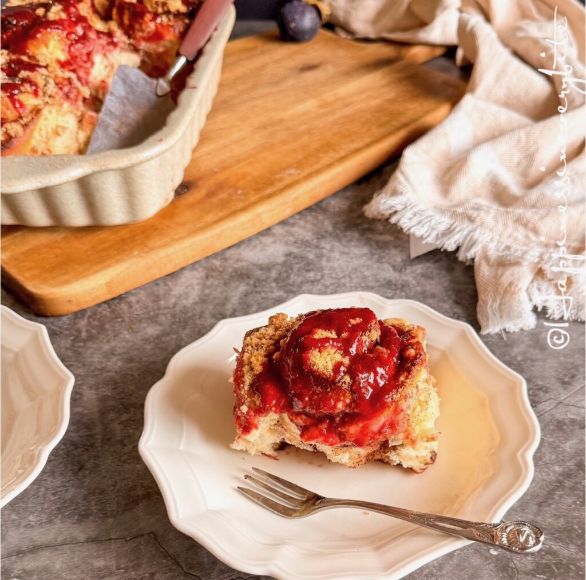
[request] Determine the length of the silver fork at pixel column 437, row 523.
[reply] Roughly 143 mm.
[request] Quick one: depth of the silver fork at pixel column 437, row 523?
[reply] Roughly 478 mm.
